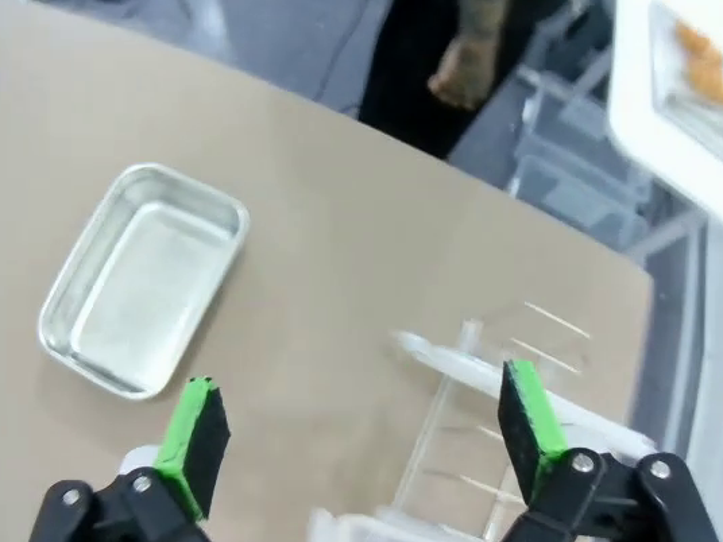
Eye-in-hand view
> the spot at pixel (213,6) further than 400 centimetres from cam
No
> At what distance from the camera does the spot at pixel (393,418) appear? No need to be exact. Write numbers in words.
Forty-three centimetres
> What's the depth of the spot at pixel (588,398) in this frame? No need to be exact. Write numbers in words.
Forty-seven centimetres
